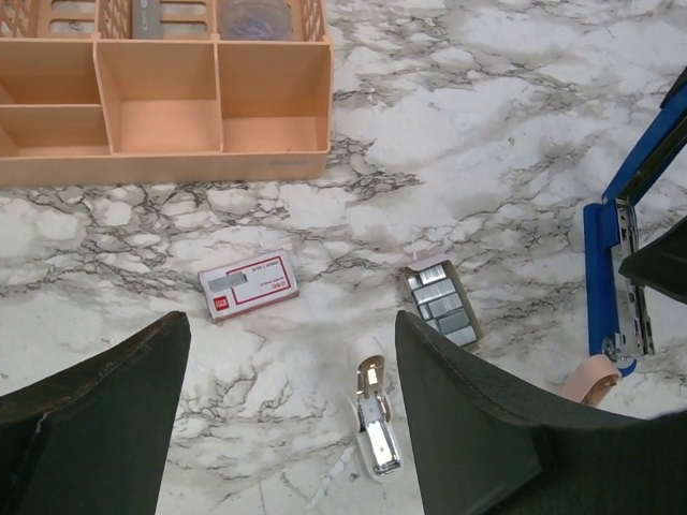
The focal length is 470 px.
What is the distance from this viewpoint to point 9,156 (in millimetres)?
332

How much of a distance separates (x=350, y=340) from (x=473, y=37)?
1.107 feet

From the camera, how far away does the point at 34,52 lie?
303 millimetres

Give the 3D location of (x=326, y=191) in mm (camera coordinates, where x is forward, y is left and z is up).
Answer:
(396, 15, 56)

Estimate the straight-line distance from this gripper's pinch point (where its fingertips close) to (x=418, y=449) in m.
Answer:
0.055

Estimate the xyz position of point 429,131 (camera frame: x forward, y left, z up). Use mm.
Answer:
(434, -79, 116)

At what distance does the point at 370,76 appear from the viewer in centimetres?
44.3

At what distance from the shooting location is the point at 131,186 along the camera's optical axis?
1.201ft

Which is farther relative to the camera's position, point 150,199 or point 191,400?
point 150,199

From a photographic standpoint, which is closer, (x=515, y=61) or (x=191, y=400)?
(x=191, y=400)

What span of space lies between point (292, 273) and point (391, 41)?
0.868ft

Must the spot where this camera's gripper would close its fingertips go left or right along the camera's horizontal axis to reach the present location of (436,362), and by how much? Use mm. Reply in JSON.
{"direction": "right", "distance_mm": 37}

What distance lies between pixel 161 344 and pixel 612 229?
0.401 meters

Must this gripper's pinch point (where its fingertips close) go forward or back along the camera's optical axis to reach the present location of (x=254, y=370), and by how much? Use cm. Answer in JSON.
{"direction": "forward", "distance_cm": 19.0}

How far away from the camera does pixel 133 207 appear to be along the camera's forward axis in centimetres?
36.1

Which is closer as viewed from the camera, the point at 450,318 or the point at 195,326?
the point at 195,326

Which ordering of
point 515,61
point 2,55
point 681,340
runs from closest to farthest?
point 2,55, point 681,340, point 515,61

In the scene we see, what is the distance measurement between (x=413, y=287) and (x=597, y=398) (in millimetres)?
148

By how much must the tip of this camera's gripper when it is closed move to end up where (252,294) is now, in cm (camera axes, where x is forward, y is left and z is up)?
(19.2, 5.0, -0.7)

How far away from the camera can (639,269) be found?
13.60 inches

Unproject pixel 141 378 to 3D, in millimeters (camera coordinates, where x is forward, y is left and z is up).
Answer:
(101, 46, -27)

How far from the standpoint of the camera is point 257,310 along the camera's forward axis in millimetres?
353

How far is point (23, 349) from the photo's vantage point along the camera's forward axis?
0.313 m

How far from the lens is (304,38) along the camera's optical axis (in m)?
0.396

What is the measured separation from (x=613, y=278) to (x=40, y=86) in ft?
1.567

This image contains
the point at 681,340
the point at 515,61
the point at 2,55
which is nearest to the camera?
the point at 2,55

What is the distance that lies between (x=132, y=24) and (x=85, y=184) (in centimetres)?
15.4
